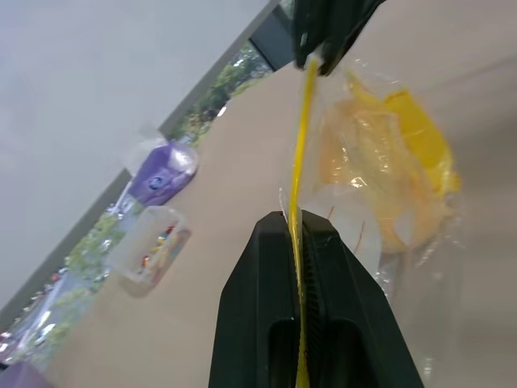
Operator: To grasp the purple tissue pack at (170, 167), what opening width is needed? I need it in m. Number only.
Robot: 0.081
